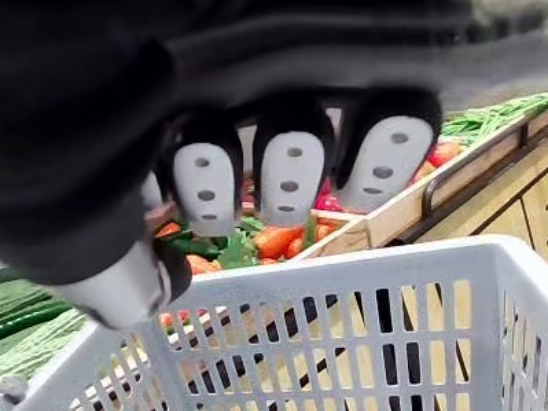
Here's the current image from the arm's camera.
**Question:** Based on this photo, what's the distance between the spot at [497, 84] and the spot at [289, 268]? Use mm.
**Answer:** Somewhere around 209 millimeters.

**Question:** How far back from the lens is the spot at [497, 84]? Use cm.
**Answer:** About 8.2 centimeters from the camera.

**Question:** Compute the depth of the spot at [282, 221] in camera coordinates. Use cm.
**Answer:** 10.6 centimeters, roughly.

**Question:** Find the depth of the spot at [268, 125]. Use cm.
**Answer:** Somewhere near 8.4 centimeters.

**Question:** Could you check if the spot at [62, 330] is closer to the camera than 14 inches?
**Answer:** no

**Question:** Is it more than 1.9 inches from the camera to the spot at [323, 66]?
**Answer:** yes

